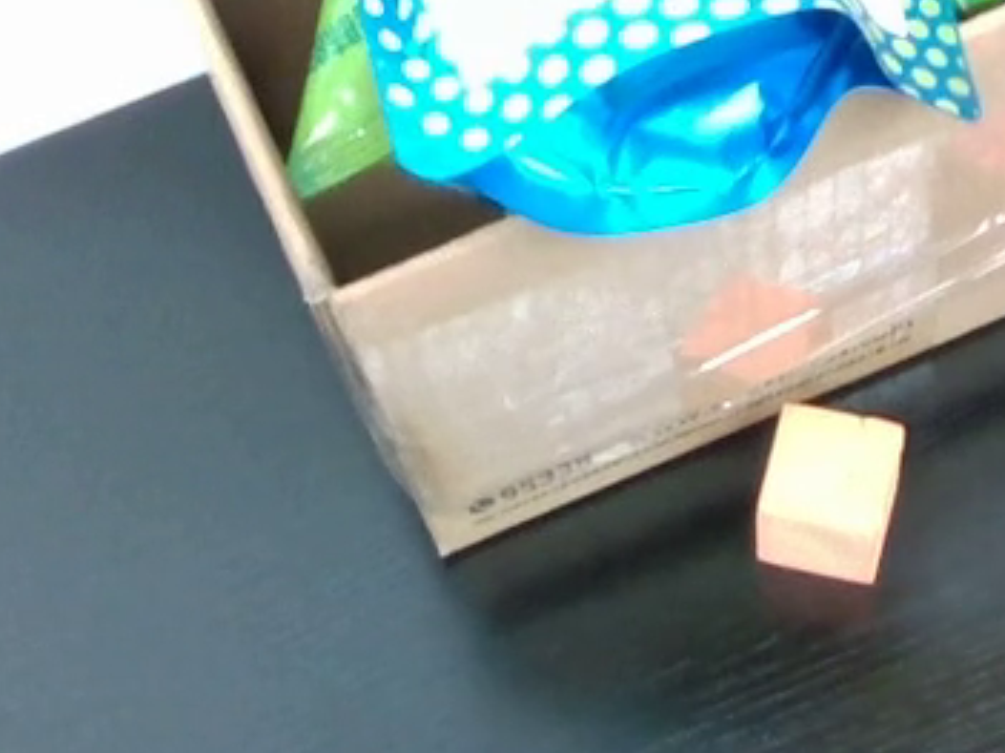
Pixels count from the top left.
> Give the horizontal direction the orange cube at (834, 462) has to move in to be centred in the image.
Left
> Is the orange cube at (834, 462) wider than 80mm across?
No
